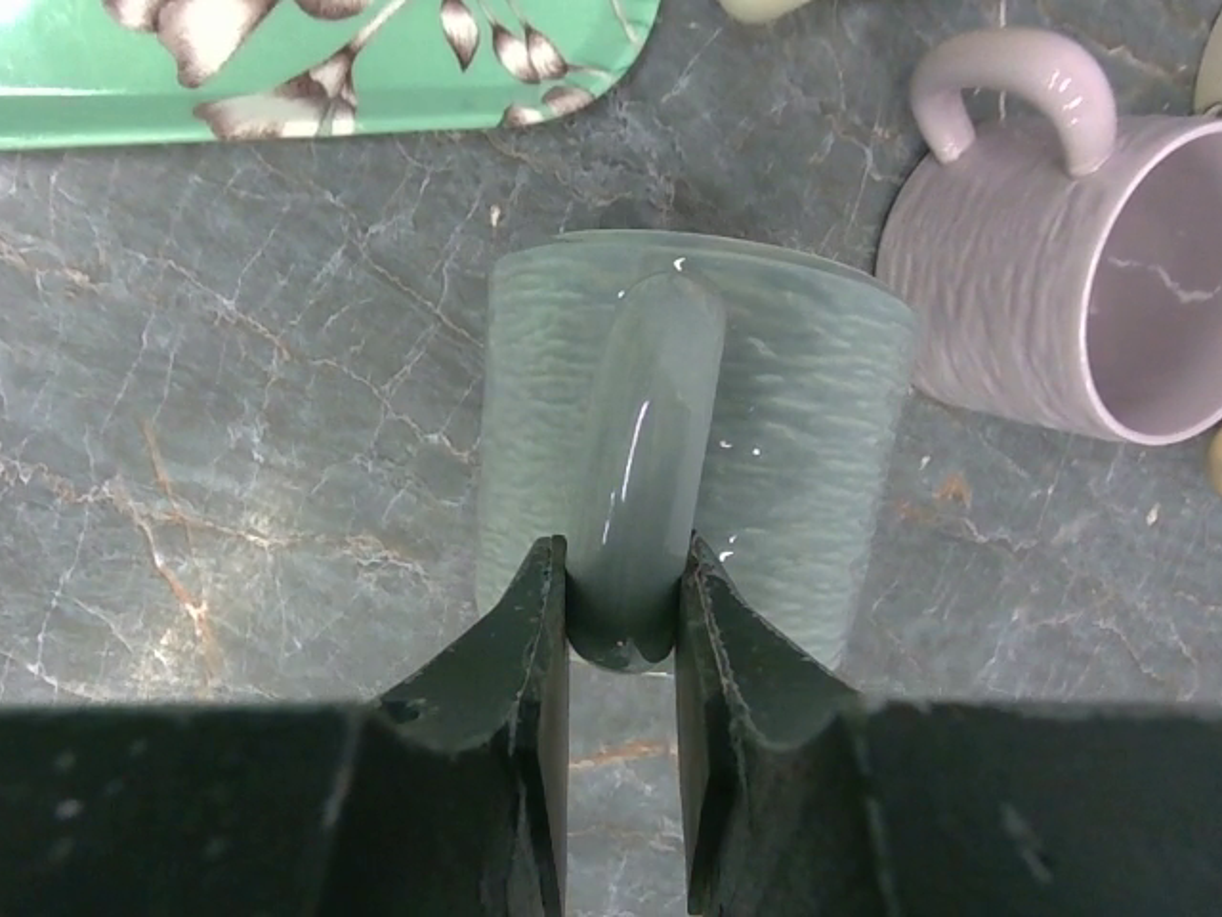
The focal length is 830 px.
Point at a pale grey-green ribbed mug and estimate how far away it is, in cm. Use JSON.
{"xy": [787, 440], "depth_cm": 15.1}
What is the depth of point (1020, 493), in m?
0.349
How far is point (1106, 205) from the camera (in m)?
0.214
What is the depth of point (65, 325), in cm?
21.0
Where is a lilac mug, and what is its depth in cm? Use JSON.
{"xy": [1074, 268], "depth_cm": 21.7}
